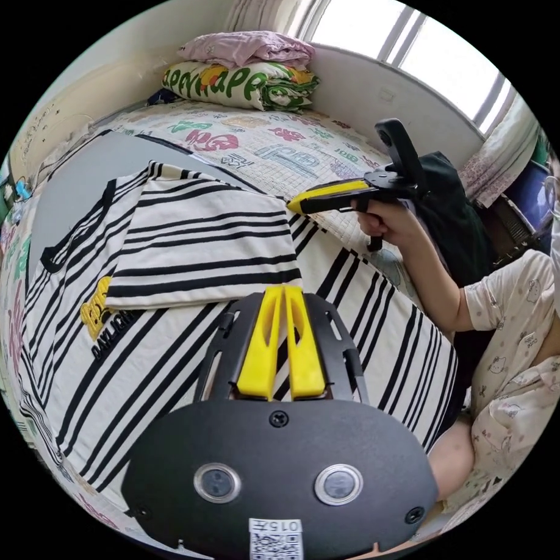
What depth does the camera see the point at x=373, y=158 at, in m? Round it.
0.78 meters
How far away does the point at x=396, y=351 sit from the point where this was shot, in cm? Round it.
25 centimeters
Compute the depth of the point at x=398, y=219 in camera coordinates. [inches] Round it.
11 inches
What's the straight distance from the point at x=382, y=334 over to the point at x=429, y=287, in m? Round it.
0.19 meters
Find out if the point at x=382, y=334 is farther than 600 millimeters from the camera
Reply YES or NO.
NO
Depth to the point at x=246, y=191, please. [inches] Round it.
13 inches
